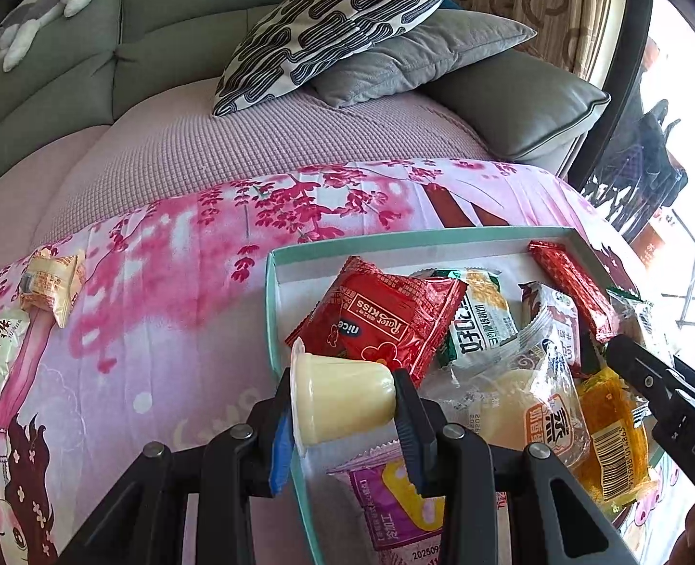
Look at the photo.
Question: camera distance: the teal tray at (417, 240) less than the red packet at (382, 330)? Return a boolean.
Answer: false

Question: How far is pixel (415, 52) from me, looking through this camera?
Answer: 343 mm

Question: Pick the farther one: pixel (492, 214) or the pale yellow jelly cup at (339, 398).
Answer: pixel (492, 214)

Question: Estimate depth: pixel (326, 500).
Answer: 117 mm

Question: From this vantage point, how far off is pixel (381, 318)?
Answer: 133 mm

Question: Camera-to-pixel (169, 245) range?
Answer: 209 mm

